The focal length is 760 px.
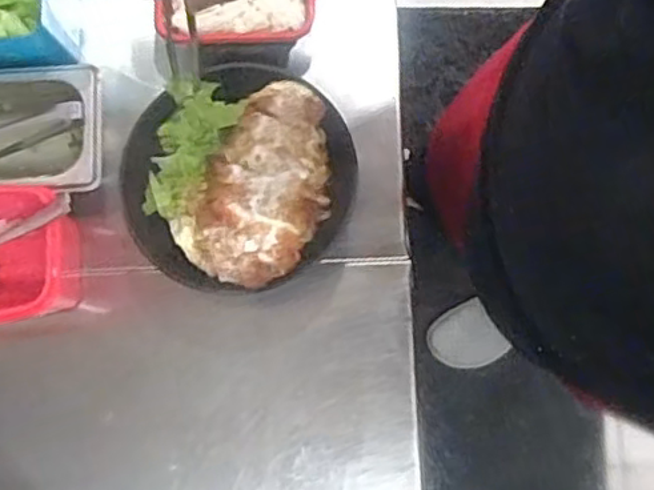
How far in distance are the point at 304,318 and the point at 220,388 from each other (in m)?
0.088

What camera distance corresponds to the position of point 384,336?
2.159 feet

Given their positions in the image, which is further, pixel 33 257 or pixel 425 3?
pixel 425 3

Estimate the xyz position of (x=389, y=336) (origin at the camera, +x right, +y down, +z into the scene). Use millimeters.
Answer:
(55, 75, 658)

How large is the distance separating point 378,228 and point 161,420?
24.1 cm

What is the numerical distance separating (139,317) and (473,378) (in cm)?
91.3

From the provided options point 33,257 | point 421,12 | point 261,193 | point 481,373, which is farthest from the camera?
point 421,12

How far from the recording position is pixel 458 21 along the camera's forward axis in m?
1.580

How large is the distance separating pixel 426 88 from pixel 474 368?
0.557 m

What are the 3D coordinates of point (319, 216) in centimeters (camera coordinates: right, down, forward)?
(-0.5, -2.5, 63.0)

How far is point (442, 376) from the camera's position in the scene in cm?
145.6

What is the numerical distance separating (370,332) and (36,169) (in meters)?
0.320

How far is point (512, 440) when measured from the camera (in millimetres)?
1463

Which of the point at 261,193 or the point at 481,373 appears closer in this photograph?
the point at 261,193

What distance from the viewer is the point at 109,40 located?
738mm

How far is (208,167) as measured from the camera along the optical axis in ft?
2.075

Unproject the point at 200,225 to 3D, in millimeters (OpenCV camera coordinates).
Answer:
(-98, -17, 612)

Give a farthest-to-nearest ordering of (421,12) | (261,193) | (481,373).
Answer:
(421,12), (481,373), (261,193)

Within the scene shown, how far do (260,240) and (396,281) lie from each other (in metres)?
0.132

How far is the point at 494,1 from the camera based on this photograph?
1668 millimetres

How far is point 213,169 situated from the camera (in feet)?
2.065

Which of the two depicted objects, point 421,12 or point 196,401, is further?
point 421,12

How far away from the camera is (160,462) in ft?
2.124
